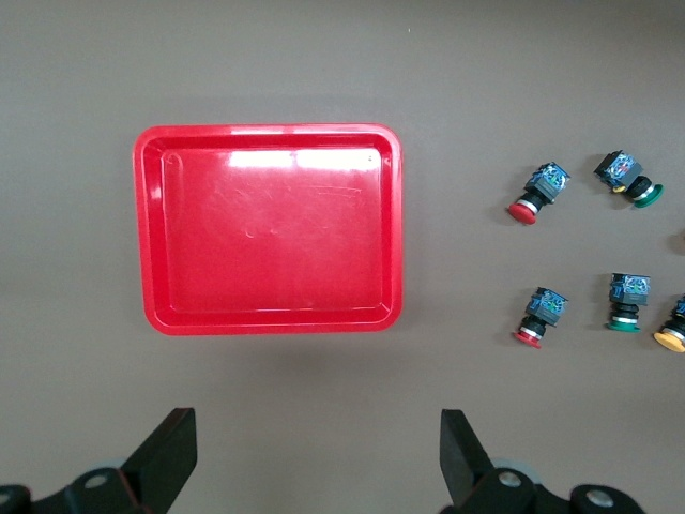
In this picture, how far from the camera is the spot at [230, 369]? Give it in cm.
56.8 centimetres
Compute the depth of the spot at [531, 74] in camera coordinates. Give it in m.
0.535 metres
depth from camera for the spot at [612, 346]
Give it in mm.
587 millimetres
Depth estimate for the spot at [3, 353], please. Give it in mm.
553 millimetres
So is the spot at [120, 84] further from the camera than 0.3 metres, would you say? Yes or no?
Yes
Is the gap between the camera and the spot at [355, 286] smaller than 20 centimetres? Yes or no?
No
